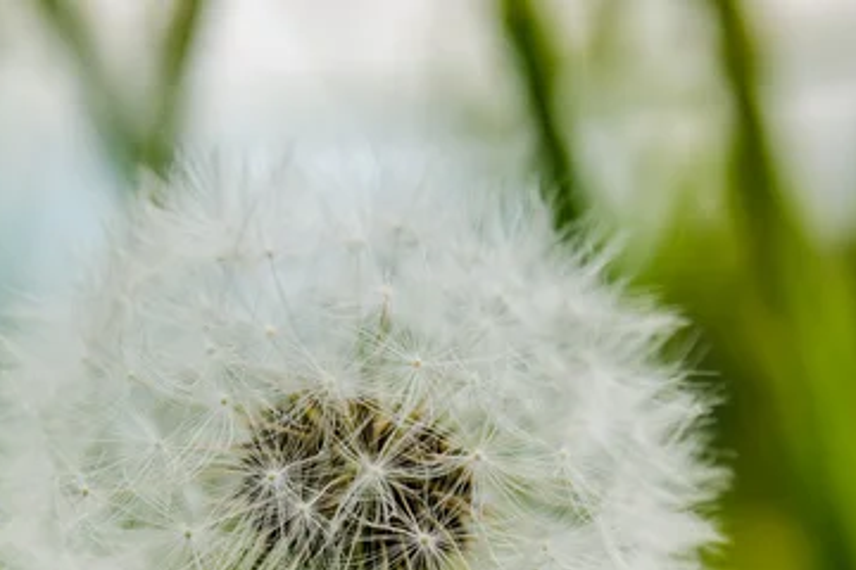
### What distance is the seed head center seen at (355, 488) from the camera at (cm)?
13.7cm

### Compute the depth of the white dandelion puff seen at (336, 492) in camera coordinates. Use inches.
5.5in

